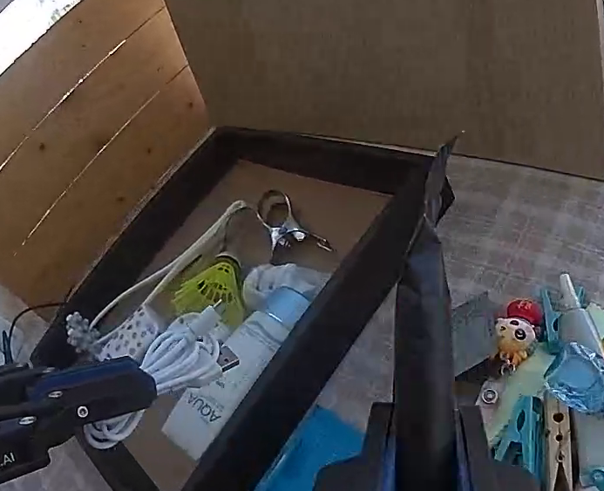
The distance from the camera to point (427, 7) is 39.1cm.
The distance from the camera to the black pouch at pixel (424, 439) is 10.5cm.
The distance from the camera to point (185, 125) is 75.5cm.
